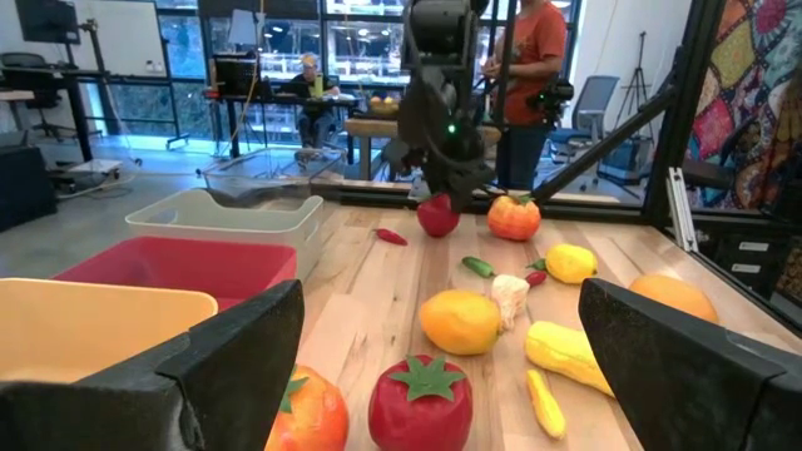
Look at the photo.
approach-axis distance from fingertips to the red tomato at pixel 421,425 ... 8.2 centimetres
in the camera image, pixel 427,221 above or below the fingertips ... above
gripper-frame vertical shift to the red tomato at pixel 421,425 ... 12.8 centimetres down
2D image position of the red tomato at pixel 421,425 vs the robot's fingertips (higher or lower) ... lower
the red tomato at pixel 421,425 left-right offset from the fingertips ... 0.1 centimetres to the left
